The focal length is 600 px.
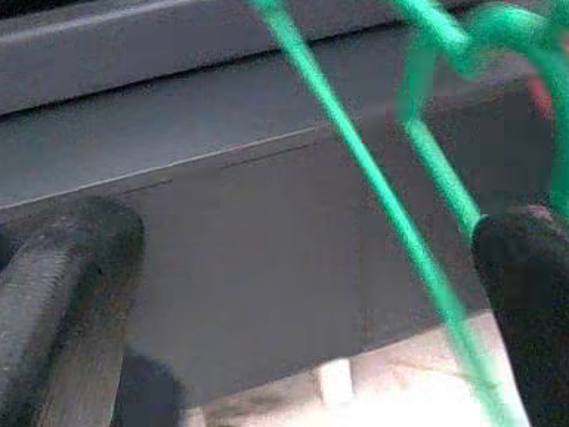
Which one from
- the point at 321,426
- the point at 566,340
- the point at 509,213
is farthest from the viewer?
the point at 321,426

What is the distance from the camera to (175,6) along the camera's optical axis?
21.83 inches

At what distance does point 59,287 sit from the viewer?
0.067 metres

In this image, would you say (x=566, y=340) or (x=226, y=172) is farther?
(x=226, y=172)

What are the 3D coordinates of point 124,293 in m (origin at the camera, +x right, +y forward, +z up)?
(-0.025, 0.092, -0.012)

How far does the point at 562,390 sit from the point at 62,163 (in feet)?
1.565

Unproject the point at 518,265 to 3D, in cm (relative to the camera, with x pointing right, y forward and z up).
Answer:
(3.3, 8.6, -0.7)

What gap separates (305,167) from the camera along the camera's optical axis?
507 mm

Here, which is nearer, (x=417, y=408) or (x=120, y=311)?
(x=120, y=311)

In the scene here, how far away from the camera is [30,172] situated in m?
0.485

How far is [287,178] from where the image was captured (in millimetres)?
509

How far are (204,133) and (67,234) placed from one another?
0.434 meters

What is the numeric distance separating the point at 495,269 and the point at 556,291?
0.065 feet

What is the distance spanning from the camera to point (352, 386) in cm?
88.0

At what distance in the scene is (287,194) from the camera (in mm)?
519

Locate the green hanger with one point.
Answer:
(379,180)

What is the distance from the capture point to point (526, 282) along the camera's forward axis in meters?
0.084

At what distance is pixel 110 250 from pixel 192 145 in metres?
0.420
